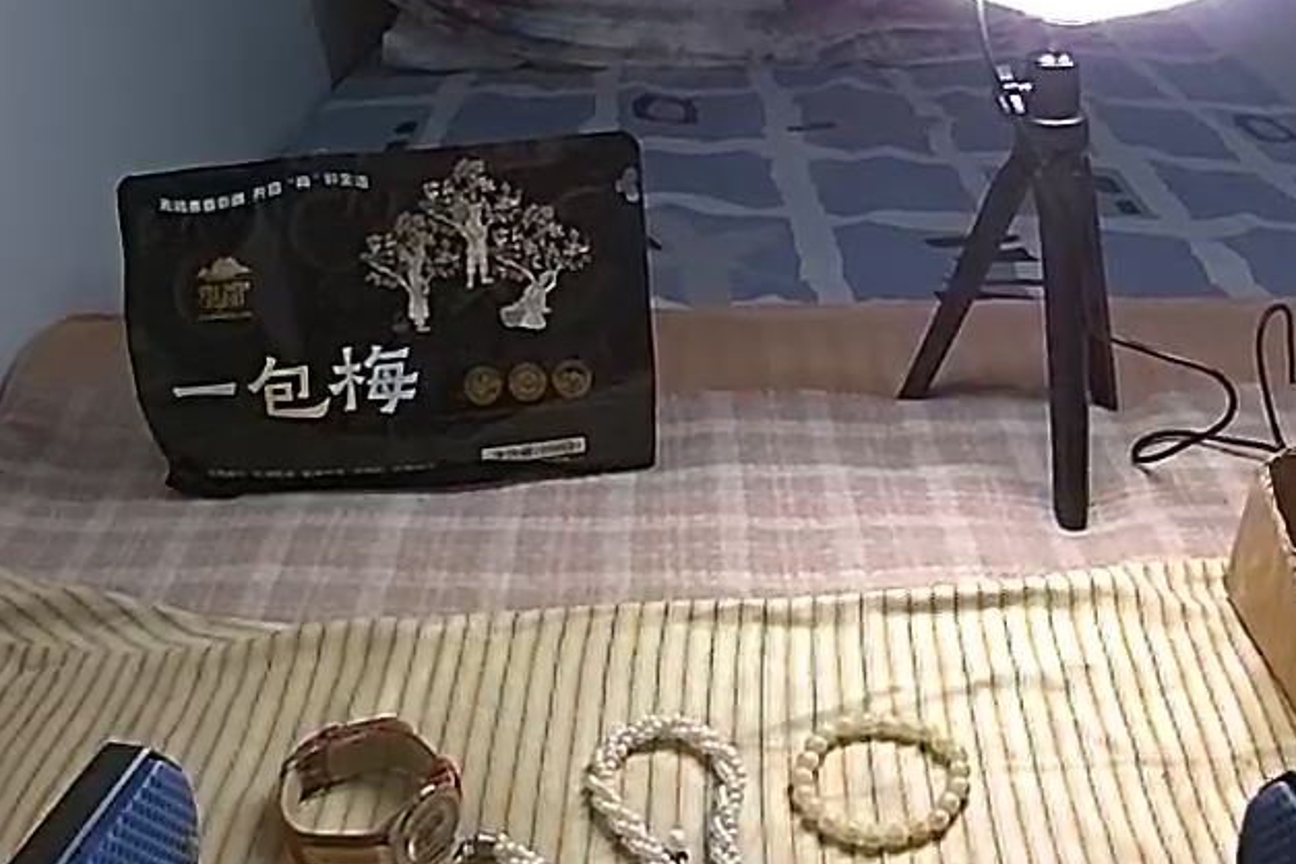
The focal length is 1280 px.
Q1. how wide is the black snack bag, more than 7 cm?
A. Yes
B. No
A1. A.

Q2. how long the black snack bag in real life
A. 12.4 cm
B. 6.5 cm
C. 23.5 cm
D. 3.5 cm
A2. C.

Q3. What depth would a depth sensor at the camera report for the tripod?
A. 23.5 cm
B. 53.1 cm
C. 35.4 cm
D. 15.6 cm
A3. B.

